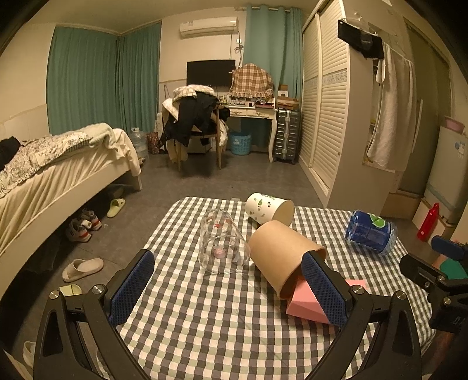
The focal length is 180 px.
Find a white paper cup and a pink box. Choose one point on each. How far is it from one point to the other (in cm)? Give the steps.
White paper cup: pixel (262, 207), depth ~ 33.0 cm
Pink box: pixel (303, 305), depth ~ 16.9 cm
Difference in the image plane ~ 11.0 cm
Depth difference = 33.0 - 16.9 = 16.1 cm
Total distance = sqrt(difference in the image plane**2 + depth difference**2) = sqrt(11.0**2 + 16.1**2) = 19.5 cm
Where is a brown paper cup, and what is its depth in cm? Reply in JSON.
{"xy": [278, 247], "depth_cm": 21.4}
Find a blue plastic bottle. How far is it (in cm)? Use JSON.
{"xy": [368, 230], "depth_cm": 26.4}
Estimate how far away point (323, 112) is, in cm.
147.5
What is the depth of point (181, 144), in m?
1.852
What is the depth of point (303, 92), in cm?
207.1
